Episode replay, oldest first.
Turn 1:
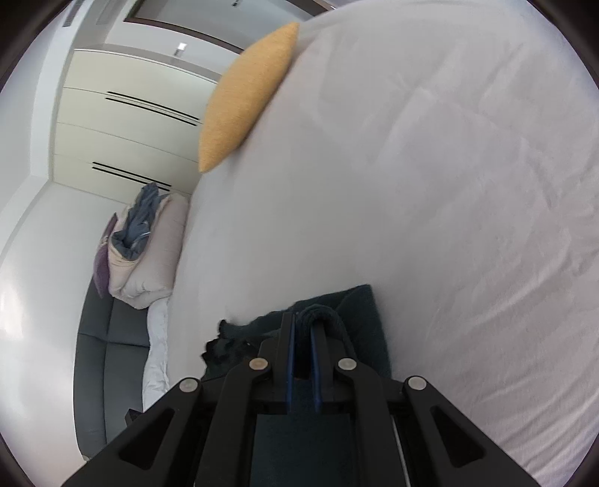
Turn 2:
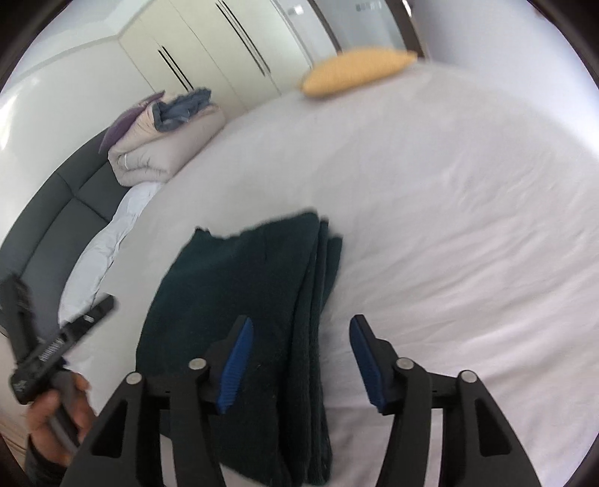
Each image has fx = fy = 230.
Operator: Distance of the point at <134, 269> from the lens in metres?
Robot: 0.56
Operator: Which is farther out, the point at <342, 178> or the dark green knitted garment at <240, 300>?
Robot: point at <342, 178>
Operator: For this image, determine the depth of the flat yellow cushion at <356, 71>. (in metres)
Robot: 0.59
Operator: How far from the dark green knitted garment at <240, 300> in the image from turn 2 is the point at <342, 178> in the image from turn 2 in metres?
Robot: 0.21
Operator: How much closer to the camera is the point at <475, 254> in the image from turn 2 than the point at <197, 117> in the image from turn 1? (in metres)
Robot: 1.39
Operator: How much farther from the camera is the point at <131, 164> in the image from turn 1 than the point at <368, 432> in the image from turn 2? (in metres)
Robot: 1.54
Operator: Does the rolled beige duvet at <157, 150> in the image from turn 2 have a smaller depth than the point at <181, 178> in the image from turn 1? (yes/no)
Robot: Yes.
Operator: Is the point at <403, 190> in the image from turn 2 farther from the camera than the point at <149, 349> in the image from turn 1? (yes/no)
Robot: No.
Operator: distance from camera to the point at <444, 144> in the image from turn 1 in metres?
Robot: 0.10
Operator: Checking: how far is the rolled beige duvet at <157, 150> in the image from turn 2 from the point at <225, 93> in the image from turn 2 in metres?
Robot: 1.24
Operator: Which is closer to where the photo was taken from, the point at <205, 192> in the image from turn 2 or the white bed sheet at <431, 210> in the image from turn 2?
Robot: white bed sheet at <431, 210> in the image from turn 2
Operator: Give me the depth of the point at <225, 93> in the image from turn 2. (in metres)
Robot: 1.79
